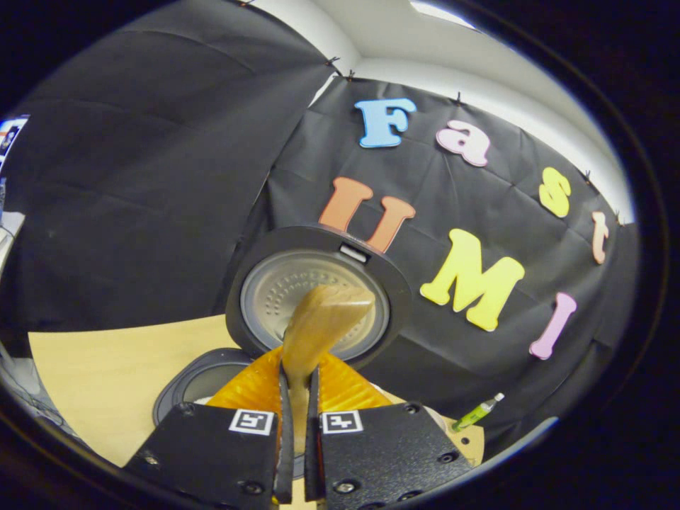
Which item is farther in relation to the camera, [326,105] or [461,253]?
[326,105]

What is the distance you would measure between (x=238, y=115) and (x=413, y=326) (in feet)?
3.419

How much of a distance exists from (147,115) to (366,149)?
805 millimetres

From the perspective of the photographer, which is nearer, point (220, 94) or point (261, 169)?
point (220, 94)

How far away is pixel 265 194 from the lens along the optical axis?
2.806ft

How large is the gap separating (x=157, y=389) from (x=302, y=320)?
0.423 m

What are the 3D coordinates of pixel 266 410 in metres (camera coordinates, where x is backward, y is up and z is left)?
(-0.067, -0.069, 0.025)

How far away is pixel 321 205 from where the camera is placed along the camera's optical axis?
2.775ft

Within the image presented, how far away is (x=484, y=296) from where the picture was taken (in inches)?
27.73

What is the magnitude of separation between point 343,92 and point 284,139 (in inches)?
17.30

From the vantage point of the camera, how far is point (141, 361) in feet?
0.910

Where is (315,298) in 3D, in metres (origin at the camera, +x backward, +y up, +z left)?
(-0.091, -0.020, 0.010)

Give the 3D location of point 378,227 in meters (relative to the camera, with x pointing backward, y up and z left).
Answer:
(-0.808, 0.112, -0.141)

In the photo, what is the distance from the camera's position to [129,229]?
497 millimetres

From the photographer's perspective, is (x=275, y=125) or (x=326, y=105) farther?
(x=326, y=105)

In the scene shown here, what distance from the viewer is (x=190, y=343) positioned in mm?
432

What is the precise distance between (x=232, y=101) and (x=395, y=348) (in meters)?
1.140

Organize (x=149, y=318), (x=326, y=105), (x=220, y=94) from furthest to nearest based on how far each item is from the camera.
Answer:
(x=326, y=105) → (x=149, y=318) → (x=220, y=94)

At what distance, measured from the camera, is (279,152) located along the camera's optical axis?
816 millimetres

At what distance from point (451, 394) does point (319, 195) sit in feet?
3.421

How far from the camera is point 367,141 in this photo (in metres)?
0.828

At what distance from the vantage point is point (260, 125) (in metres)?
0.690

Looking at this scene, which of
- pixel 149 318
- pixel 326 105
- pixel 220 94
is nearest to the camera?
pixel 220 94
